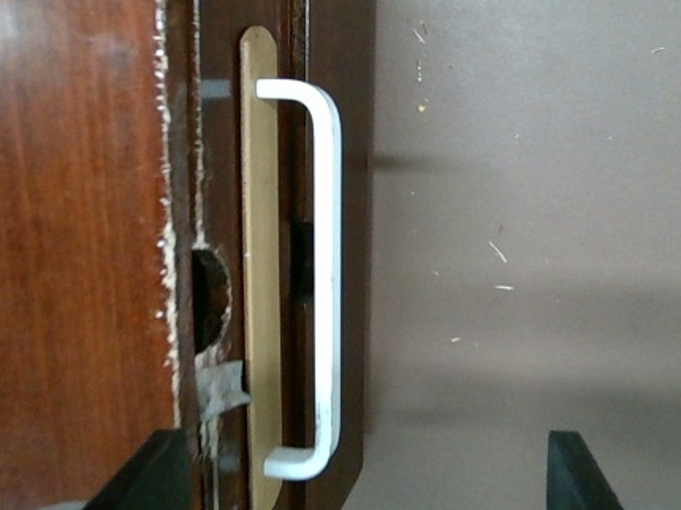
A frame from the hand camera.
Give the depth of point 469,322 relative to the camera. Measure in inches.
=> 15.4 inches
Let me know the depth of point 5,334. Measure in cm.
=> 23.2 centimetres
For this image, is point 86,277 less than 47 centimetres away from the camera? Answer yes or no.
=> yes
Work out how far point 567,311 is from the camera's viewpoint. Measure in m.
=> 0.369 metres
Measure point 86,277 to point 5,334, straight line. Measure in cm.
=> 4.3 centimetres
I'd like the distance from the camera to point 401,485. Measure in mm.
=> 428 millimetres
